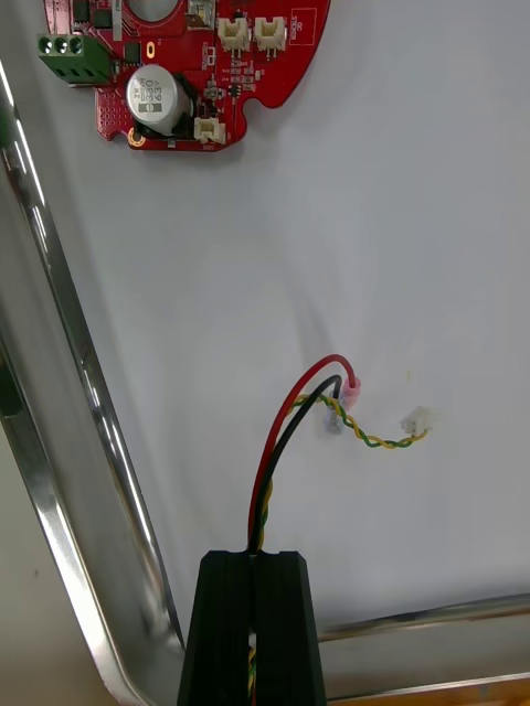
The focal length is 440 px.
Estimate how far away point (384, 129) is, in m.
0.145
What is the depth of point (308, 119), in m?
0.145
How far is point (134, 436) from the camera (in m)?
0.175
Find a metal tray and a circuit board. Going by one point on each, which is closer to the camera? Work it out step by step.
Metal tray: at (66, 474), depth ≈ 15.5 cm
Circuit board: at (236, 83), depth ≈ 13.2 cm
Depths: 13.2 < 15.5
Closer to the camera: circuit board
